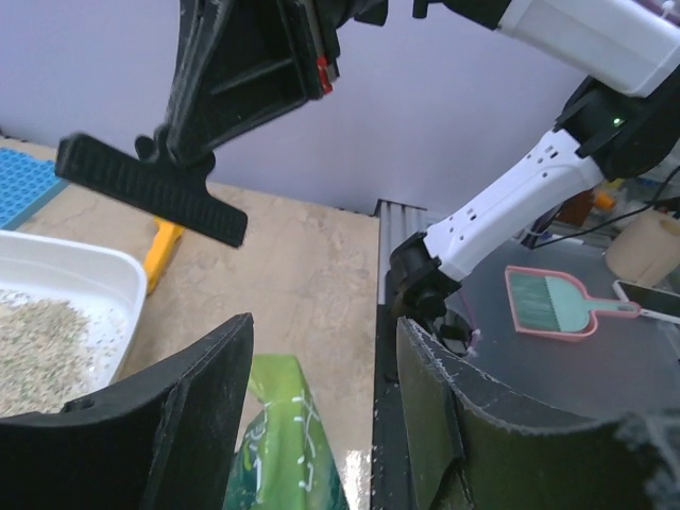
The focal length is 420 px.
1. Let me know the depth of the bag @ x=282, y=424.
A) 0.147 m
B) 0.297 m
B
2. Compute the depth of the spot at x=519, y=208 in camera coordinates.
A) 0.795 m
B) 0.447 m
B
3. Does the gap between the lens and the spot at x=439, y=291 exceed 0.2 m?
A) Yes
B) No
A
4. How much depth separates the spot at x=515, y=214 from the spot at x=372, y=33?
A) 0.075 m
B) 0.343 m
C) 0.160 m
C
